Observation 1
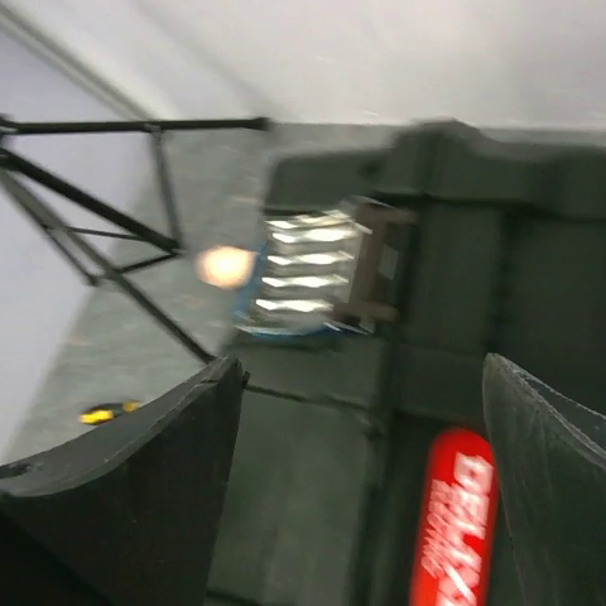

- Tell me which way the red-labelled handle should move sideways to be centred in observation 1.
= left
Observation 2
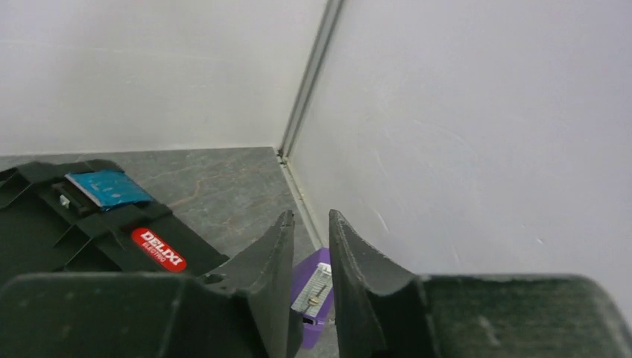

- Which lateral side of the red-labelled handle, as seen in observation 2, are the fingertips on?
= right
